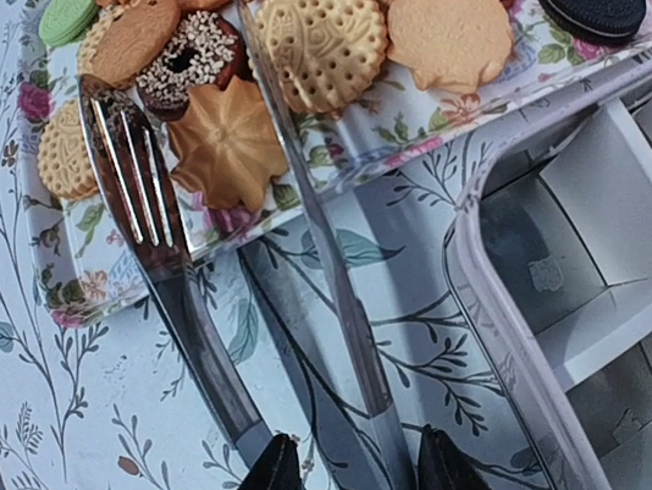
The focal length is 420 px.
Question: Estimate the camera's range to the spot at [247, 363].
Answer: 0.132m

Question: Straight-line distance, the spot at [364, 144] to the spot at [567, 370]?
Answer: 0.093m

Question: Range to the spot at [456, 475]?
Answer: 0.069m

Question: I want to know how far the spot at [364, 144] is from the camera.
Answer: 0.133m

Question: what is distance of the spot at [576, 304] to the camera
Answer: 0.109m

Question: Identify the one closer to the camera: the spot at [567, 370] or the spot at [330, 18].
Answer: the spot at [567, 370]

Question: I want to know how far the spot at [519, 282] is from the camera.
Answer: 0.114m

